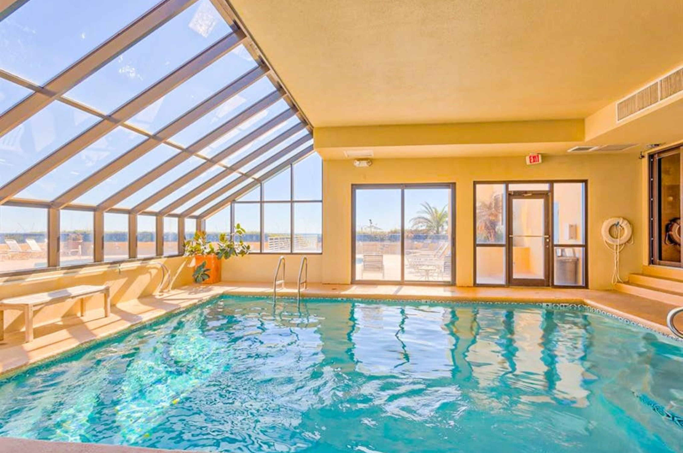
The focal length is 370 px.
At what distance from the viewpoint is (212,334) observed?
16.5 ft

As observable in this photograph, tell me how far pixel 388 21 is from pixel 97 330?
15.9 feet

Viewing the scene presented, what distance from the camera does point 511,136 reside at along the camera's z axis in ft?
21.4

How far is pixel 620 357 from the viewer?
165 inches

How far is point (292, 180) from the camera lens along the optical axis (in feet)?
29.6

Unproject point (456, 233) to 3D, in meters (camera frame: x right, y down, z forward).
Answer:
(2.45, 0.16, 7.96)

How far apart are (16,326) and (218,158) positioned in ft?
12.5

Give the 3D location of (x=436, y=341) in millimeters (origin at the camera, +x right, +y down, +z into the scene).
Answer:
(1211, 1461, 4750)

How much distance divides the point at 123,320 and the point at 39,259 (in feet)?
4.56

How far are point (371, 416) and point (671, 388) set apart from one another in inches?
112

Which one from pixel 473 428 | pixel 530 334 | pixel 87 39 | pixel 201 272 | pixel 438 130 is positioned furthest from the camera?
pixel 201 272

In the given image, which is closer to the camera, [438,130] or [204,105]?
[204,105]

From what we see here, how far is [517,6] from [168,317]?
584 cm

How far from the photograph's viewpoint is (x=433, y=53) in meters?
4.06

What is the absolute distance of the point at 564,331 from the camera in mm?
5133

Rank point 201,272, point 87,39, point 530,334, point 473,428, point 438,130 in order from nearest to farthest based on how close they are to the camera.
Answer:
1. point 473,428
2. point 87,39
3. point 530,334
4. point 438,130
5. point 201,272

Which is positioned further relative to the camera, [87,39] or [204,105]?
[204,105]

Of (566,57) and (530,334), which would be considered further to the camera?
(530,334)

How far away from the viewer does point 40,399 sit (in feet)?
10.2

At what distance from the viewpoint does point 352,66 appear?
175 inches

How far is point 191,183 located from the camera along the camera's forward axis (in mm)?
7496

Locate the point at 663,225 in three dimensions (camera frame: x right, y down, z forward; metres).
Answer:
(6.12, -0.01, 7.09)

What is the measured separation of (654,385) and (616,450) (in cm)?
149
